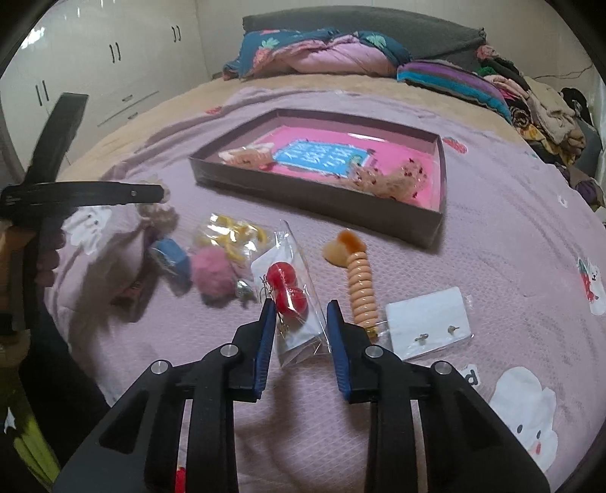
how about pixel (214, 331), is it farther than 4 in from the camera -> yes
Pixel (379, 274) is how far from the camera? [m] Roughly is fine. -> 0.18 m
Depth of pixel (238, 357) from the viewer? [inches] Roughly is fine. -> 3 in
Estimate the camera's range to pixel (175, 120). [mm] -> 632 mm
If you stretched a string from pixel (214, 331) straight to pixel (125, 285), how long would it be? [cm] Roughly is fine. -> 10 cm
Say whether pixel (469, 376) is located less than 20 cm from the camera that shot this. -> yes
